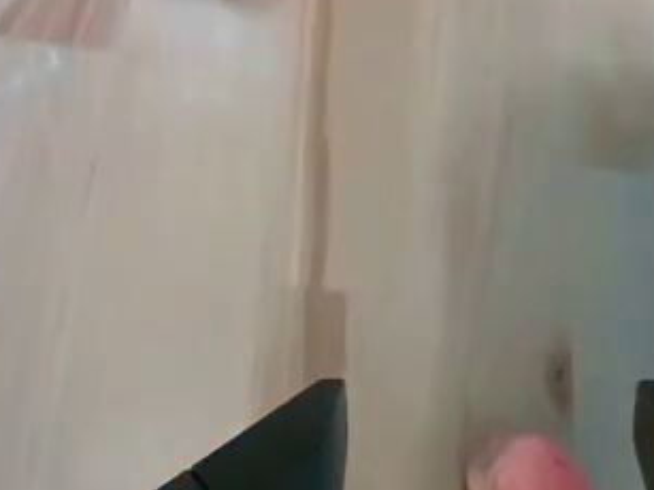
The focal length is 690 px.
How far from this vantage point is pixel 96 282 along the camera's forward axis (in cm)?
18.8

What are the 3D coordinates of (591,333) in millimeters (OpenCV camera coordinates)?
(77, 25, 192)

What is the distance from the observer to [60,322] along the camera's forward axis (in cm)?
18.4

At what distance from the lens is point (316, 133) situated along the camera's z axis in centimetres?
20.6

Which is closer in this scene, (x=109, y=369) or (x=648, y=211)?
(x=109, y=369)

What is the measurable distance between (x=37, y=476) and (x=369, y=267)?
0.10 metres

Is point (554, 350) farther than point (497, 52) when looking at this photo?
No

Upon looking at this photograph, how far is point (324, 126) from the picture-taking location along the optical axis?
207mm

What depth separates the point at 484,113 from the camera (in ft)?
0.69

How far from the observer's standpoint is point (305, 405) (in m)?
0.09

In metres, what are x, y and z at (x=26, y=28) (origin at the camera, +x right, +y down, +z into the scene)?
(-0.080, -0.059, 0.209)

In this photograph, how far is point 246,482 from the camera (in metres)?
0.07

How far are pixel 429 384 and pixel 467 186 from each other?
60mm

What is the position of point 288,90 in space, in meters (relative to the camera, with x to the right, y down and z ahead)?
(-0.010, -0.045, 0.210)

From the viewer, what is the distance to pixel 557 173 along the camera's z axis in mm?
207

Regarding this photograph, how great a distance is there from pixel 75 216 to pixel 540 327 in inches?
5.04

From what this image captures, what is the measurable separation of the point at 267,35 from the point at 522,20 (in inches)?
3.23

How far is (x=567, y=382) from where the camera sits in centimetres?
18.7

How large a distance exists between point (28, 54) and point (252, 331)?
0.10 meters

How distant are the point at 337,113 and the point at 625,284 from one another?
0.10 m
